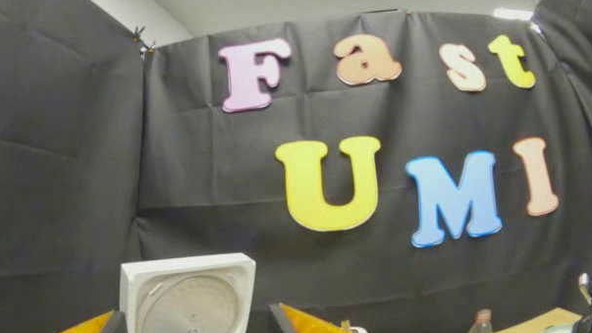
How far back from the lens is point <384, 218> in centimetres?
=> From the viewpoint of this photo, point <384, 218> is 104.4 centimetres away.
Less than 90 centimetres between the lens and point <141, 284>?
=> yes
How far from the camera would you say point <54, 313> is in centimetres?
=> Looking through the camera, point <54, 313> is about 63.9 centimetres away.
